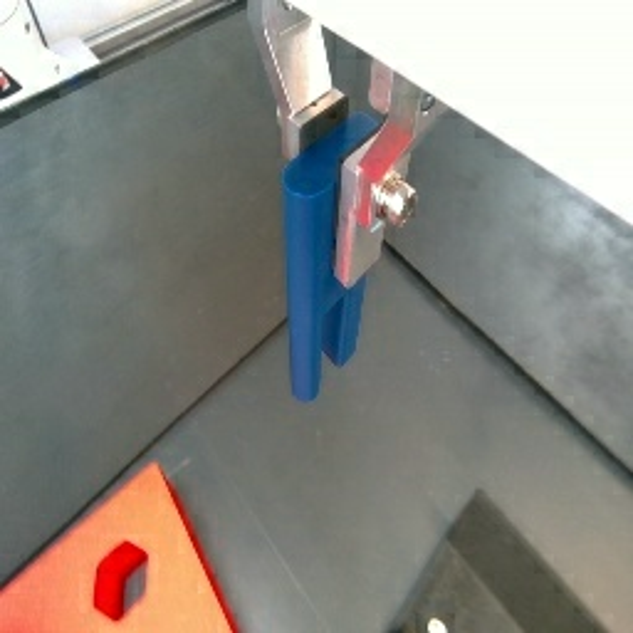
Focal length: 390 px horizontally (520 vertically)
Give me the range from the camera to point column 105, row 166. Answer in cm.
30.0 centimetres
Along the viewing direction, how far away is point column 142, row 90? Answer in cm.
31.0 centimetres
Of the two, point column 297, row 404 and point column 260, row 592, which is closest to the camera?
Point column 260, row 592
